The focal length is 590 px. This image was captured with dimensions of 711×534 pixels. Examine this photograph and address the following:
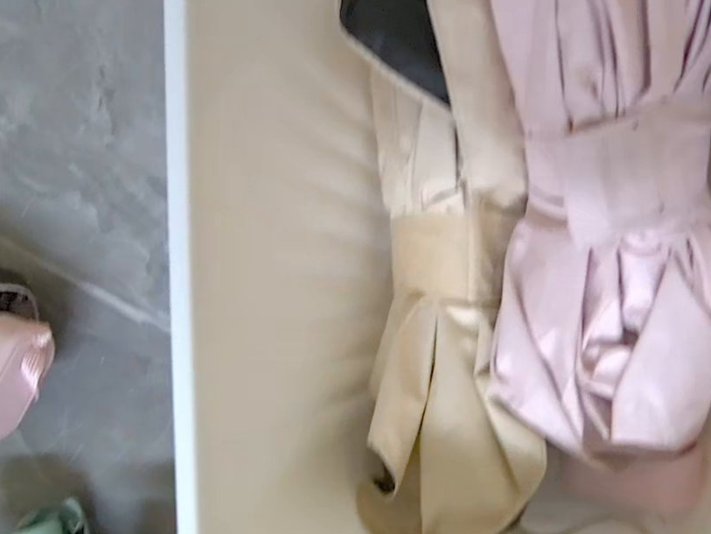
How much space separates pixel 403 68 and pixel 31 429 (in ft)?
0.92

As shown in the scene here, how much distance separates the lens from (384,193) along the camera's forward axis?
23.5 cm

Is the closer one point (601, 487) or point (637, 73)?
point (637, 73)

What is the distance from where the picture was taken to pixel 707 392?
6.90 inches

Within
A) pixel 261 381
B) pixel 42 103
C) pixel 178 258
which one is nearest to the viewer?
pixel 178 258

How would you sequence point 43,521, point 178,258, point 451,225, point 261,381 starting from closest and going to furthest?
point 178,258 → point 261,381 → point 451,225 → point 43,521

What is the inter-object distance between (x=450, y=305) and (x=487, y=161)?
0.155ft

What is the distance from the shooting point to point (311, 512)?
193mm

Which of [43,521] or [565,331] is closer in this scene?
[565,331]

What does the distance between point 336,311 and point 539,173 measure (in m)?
0.09

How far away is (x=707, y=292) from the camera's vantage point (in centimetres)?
17.7

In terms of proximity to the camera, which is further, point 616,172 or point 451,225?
point 451,225

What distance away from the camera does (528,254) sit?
0.619 ft

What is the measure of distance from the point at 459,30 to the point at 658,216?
0.277ft

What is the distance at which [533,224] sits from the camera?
18.9 cm

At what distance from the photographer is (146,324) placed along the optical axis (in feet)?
1.07

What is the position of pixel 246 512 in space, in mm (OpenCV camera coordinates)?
(-30, 66, 166)

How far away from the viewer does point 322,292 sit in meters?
0.22

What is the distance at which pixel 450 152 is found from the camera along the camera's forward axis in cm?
21.1

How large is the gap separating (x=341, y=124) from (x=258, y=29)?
5.1cm

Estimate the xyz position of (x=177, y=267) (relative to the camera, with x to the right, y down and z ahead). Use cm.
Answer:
(-4.3, 0.1, 15.8)

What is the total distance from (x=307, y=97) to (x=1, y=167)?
0.23 meters

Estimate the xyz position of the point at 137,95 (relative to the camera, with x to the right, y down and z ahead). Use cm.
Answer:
(-10.7, -7.8, 33.6)
